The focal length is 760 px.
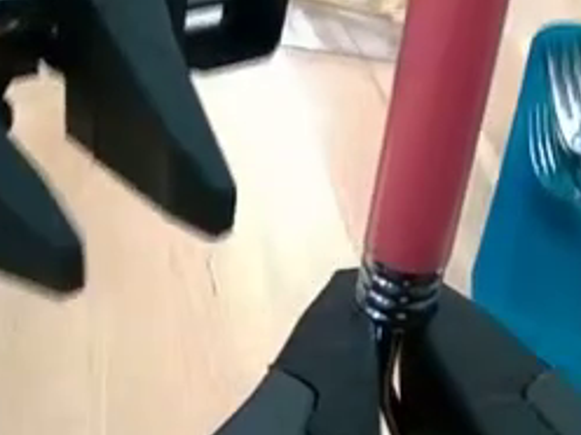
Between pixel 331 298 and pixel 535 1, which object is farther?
pixel 535 1

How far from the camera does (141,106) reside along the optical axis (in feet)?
0.47

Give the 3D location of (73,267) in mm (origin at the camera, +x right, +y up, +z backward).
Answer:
(-32, -7, -115)

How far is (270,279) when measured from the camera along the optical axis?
38.7cm

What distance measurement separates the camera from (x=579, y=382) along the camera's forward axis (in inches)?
12.01

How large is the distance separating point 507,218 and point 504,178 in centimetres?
2.1

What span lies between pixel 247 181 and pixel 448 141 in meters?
0.35

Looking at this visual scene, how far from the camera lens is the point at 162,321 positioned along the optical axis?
1.246 ft

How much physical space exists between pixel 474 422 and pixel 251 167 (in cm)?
37.6

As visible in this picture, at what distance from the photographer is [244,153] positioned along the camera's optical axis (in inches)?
17.58

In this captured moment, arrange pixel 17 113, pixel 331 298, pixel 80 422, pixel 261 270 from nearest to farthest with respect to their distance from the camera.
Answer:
pixel 331 298 → pixel 80 422 → pixel 261 270 → pixel 17 113

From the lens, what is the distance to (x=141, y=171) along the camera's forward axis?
0.484 feet

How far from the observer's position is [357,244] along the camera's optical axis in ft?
1.30

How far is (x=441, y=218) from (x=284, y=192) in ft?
1.11

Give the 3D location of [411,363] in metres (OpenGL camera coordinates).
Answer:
(0.014, -0.017, -0.088)

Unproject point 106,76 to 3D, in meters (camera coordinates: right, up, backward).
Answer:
(-0.036, 0.028, -0.149)

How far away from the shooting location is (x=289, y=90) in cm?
47.6

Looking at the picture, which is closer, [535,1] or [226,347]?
[226,347]

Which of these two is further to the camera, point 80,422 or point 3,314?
point 3,314

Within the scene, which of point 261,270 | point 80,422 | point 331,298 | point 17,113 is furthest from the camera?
point 17,113

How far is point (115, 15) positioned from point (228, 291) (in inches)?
9.93

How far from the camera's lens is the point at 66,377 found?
36.7 centimetres

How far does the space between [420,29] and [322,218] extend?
330 millimetres
